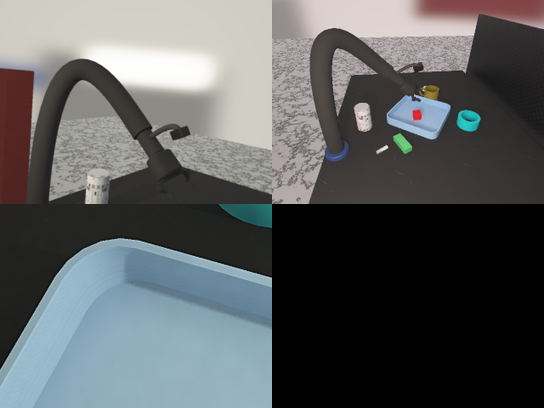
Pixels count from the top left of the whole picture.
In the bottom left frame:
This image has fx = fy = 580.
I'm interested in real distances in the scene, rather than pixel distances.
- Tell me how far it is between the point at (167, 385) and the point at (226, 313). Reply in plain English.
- It's about 2.0 inches.
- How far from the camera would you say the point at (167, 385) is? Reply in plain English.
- The depth is 11.5 inches.
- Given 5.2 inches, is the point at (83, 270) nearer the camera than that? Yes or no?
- No
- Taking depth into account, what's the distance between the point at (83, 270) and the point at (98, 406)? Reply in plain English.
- 2.8 inches or so.
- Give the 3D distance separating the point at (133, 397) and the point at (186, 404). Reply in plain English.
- That's roughly 1.1 inches.
